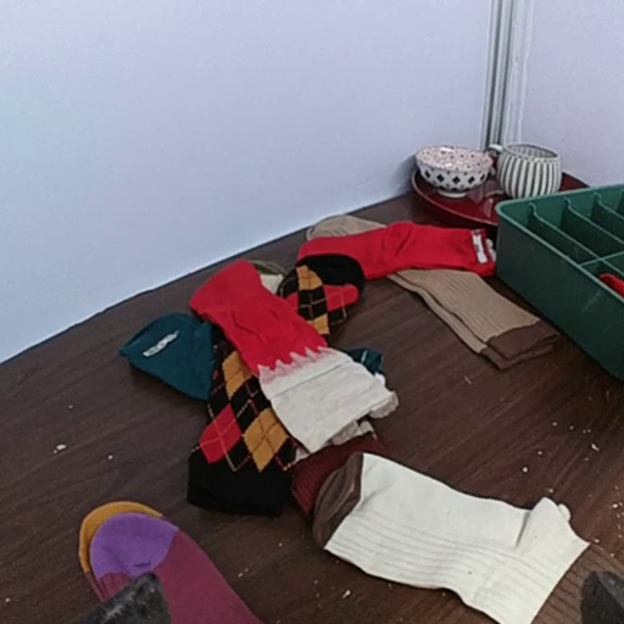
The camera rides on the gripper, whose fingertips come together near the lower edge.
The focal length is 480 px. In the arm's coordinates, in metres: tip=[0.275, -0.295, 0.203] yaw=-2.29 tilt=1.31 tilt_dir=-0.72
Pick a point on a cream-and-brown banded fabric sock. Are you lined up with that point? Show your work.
Cream-and-brown banded fabric sock: at (493, 327)
Spot straight below the gripper: below the picture
Gap right in the picture ≈ 0.109 m
Gap up in the picture ≈ 0.331 m
Picture right, in the arm's axes = (cos(yaw), sin(yaw)) = (cos(-2.29), sin(-2.29)) = (-0.659, -0.752)
Picture up, in the arm's axes = (-sin(yaw), cos(yaw)) = (0.752, -0.659)
Move = gap right * picture right + gap up * picture up = 0.109 * (-0.659, -0.752) + 0.331 * (0.752, -0.659) = (0.177, -0.300) m
Goal = tip + move = (0.275, -0.295) + (0.177, -0.300) = (0.452, -0.595) m
Length of the move = sqrt(0.177^2 + (-0.300)^2) = 0.348 m
Lined up (within 0.02 m)? 0.348 >= 0.02, so no
